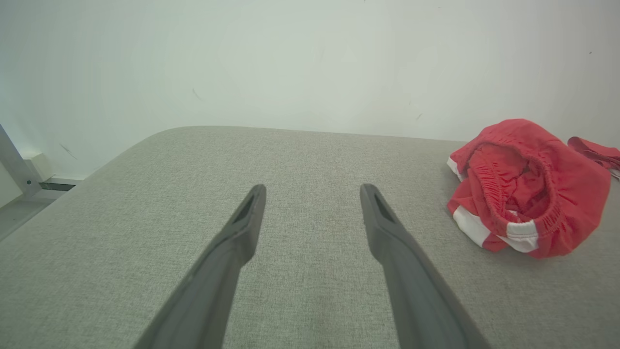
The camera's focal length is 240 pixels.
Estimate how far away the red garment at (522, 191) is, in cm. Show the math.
True span ≈ 12.4 cm
Edges: (486, 248), (557, 138)
Apparent span = √((557 - 486)² + (248 - 138)²) = 131 px
Depth = focal length × true span / apparent span = 240 × 12.4 / 131 = 22.7 cm
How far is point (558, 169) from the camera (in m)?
0.210
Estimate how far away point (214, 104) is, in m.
0.616
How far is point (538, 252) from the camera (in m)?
0.190
